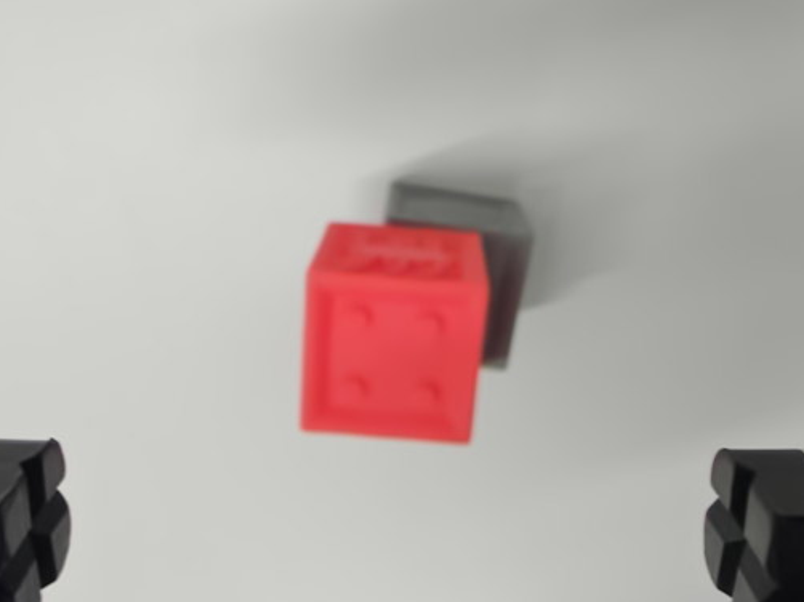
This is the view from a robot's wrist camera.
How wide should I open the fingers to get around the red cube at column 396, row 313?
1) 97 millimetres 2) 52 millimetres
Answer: 2
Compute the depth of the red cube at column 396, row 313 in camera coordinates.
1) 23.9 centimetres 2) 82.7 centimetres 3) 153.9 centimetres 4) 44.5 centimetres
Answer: 1
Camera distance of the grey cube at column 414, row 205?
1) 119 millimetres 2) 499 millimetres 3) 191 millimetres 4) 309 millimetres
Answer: 4
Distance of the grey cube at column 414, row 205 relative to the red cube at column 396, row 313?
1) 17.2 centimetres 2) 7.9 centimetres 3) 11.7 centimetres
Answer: 2
